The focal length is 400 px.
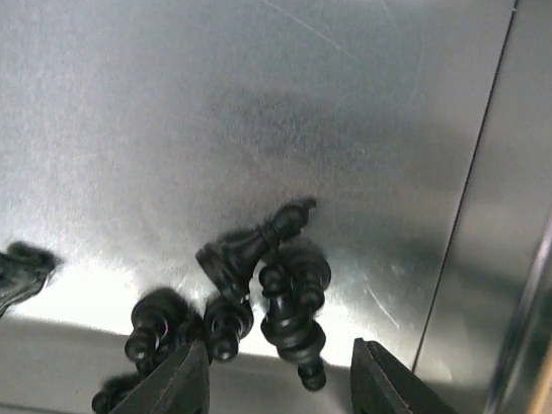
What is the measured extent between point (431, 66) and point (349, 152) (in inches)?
1.35

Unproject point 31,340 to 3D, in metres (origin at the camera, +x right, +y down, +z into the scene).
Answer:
(-0.081, 0.044, 0.129)

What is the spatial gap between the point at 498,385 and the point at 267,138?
0.087 m

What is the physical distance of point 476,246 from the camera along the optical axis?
0.114 m

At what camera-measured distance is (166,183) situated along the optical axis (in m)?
0.121

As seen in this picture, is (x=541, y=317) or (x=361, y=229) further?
(x=361, y=229)

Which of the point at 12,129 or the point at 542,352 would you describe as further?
the point at 12,129

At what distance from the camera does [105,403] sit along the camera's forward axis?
0.128m

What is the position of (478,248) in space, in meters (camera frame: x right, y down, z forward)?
(0.058, 0.012, 0.112)

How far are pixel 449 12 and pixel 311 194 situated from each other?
0.065m

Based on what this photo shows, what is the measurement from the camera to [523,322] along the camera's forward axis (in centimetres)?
8.4

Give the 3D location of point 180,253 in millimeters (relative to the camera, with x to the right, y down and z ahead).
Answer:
(-30, 15, 125)

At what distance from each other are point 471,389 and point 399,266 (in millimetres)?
41

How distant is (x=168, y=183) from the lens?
0.396 feet

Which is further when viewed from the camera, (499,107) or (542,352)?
(499,107)

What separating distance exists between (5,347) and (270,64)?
0.125m

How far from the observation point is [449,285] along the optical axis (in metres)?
0.125

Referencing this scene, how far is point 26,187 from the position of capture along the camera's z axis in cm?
12.0

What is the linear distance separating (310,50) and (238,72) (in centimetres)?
2.2

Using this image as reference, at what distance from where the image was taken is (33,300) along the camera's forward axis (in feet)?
0.412

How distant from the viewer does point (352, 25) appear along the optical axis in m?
0.114
